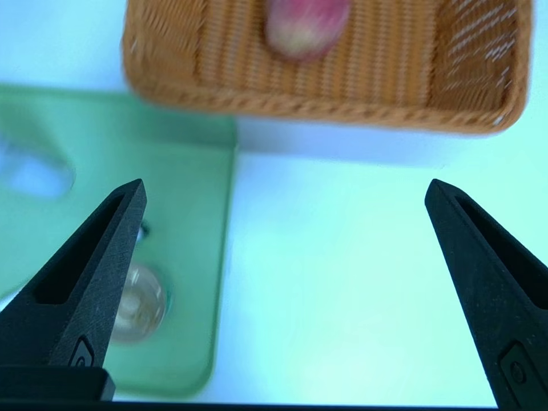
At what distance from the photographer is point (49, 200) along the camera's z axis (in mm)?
333

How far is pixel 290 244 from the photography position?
0.34m

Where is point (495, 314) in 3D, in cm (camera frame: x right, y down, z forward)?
(4.9, 2.4, 8.3)

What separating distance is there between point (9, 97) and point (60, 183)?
113 mm

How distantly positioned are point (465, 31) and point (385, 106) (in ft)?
0.43

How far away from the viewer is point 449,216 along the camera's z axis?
4.15 inches

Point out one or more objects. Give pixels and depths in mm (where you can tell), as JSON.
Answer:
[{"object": "marker", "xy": [4, 301]}, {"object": "can", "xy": [138, 306], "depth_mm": 294}, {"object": "peach", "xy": [306, 26], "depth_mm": 296}]

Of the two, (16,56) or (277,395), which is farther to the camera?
(16,56)

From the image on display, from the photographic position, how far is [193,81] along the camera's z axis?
33.8 cm

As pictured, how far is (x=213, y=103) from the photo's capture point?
262 millimetres

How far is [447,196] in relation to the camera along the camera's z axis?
10.7 centimetres

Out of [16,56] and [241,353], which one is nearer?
[241,353]

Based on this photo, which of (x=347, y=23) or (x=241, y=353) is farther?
(x=347, y=23)

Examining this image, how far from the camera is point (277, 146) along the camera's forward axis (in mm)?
351

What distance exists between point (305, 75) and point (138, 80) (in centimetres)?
15.8

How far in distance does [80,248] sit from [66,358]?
0.03 metres

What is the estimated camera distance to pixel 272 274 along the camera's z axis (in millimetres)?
337

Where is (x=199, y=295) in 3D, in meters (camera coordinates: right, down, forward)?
(-0.067, 0.081, 0.330)
